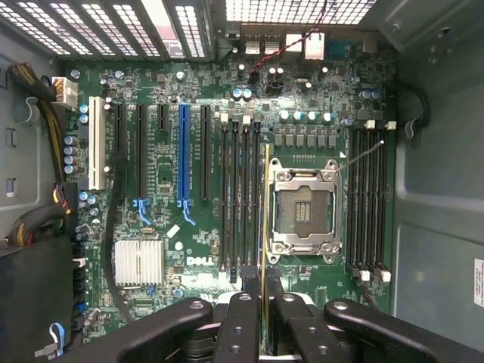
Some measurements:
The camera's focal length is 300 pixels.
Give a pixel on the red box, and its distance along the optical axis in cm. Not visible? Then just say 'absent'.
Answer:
absent
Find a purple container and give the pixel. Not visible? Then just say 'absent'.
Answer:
absent
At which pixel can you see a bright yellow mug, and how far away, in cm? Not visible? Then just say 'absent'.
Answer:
absent
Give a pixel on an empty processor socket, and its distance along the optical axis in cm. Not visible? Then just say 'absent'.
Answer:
(302, 209), 29 cm
